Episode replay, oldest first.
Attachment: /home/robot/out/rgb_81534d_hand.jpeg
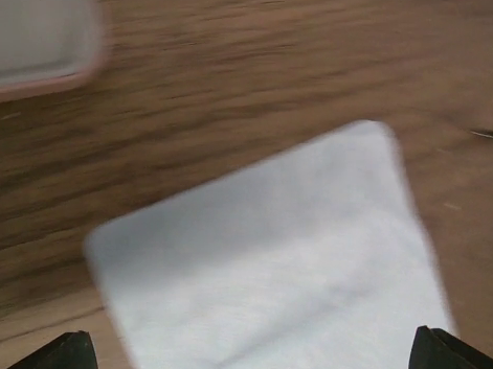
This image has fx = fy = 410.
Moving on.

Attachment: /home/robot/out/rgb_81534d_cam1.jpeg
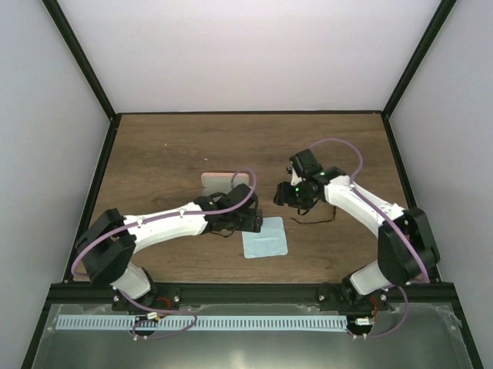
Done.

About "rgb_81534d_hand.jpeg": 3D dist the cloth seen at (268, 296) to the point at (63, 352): 10.4 centimeters.
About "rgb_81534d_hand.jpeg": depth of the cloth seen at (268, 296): 17.2 centimeters.
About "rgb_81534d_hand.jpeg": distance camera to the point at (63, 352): 7.9 centimeters.
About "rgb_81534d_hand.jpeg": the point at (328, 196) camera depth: 18.3 centimeters.
